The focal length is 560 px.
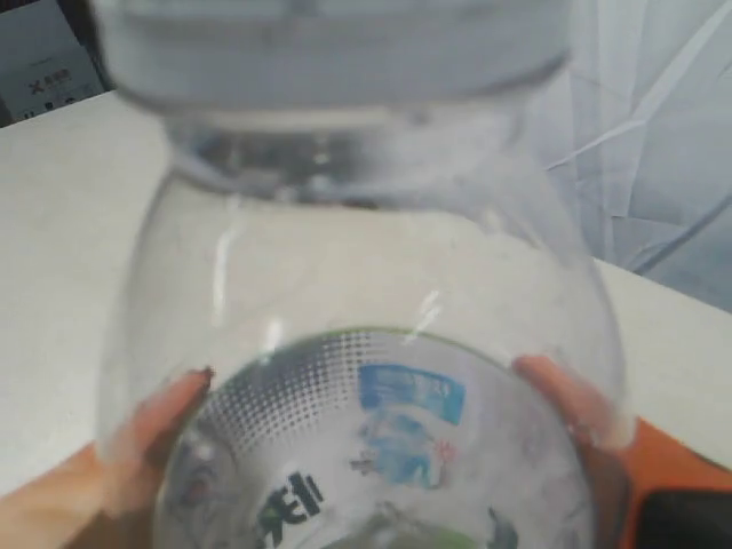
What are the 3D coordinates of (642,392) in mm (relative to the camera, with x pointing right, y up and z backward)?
(129, -66, -265)

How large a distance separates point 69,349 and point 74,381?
0.094 feet

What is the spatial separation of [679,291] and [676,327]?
0.110 meters

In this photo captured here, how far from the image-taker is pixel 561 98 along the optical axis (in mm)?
393

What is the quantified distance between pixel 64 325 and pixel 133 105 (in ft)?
1.250

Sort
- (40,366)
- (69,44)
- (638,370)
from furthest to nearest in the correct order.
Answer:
(69,44), (40,366), (638,370)

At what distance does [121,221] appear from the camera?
1.455 feet

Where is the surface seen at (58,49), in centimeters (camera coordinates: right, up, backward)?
(-71.8, 47.2, -133.8)

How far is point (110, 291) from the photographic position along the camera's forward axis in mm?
370

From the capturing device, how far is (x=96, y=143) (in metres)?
0.579

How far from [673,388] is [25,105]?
1433 mm

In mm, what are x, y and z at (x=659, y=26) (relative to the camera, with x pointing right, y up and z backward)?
(168, 128, -324)

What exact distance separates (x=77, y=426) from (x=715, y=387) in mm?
305

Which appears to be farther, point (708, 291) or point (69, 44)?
point (69, 44)

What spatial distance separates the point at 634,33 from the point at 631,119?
0.174 ft

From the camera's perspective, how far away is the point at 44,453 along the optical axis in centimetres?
26.8

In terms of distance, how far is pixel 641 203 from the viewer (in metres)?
0.386

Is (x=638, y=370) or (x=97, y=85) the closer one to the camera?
(x=638, y=370)

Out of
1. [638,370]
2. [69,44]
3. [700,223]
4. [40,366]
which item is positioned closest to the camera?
[638,370]

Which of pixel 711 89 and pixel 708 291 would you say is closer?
pixel 711 89

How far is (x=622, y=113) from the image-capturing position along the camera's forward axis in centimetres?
36.6

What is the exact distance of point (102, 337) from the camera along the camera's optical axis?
0.332m

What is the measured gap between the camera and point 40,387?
30.4cm
